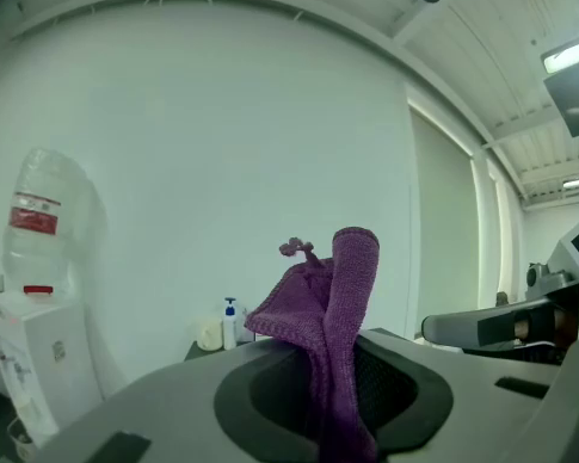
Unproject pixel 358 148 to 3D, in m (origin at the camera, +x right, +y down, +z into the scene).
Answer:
(0.355, -0.448, 0.865)

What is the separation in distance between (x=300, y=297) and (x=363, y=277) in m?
0.04

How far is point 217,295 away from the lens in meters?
0.64

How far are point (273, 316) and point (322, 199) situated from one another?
0.73 m

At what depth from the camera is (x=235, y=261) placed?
66.8 cm

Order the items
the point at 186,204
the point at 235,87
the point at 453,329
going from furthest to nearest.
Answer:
the point at 235,87 > the point at 186,204 > the point at 453,329

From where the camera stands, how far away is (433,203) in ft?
4.03

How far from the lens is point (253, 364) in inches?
2.48

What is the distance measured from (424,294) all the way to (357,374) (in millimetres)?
1493

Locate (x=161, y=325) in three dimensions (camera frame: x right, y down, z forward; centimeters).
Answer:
(-48.9, 33.8, 57.3)

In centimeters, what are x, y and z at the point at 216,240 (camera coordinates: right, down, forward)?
(-27.0, 3.2, 66.0)

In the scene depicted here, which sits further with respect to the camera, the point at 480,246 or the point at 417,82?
the point at 480,246

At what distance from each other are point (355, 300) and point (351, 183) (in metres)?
0.84

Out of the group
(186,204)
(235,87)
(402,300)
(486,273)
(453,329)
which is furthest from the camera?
(486,273)

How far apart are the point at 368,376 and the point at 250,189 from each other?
2.337 feet

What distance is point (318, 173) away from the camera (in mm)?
789

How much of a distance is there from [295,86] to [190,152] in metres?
0.62

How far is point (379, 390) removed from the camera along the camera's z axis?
0.190ft

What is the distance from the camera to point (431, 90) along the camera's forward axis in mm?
1170

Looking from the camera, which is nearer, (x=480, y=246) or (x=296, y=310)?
(x=296, y=310)

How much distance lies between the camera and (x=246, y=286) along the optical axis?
0.67 m

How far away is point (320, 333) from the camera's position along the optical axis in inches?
3.24

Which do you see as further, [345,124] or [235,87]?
[345,124]
